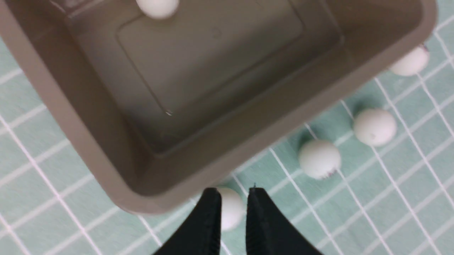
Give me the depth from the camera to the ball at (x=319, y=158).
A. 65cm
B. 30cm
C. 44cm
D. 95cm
B

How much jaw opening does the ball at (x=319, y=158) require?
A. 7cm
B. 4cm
B

